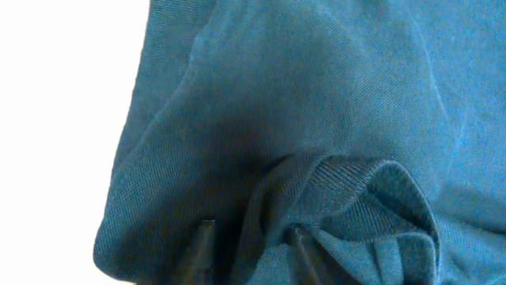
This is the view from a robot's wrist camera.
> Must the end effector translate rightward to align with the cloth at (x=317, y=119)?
yes
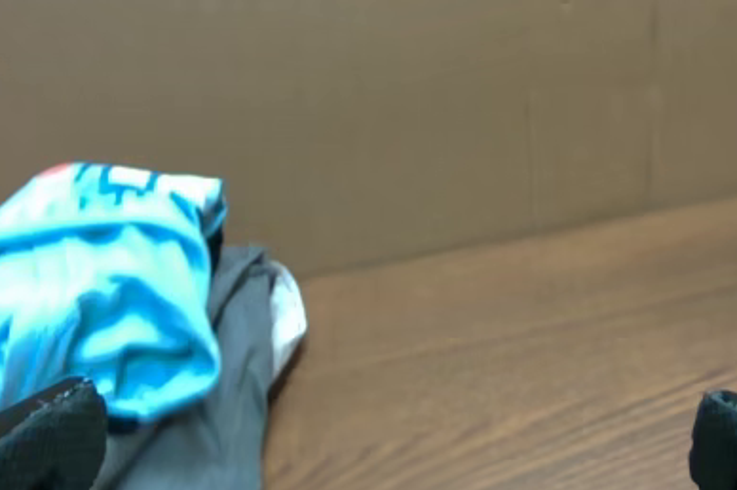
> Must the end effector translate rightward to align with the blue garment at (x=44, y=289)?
no
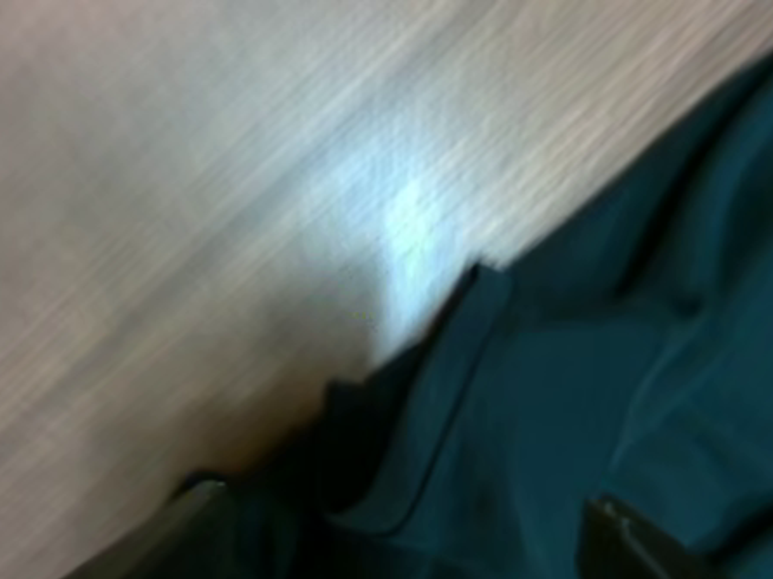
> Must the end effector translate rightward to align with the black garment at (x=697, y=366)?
yes
